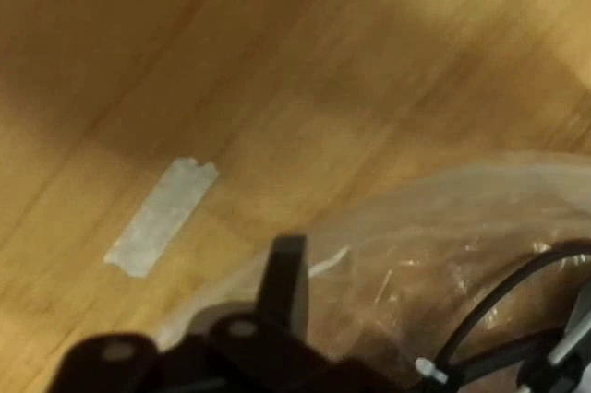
Would you mind estimating how wide the tape strip is? (Unit: m)
Answer: 0.013 m
How far does the tape strip lie from the point of view of this shot? (Unit: m)
Answer: 0.203 m
What's the biggest dimension of the tape strip? (Unit: m)
Answer: 0.041 m
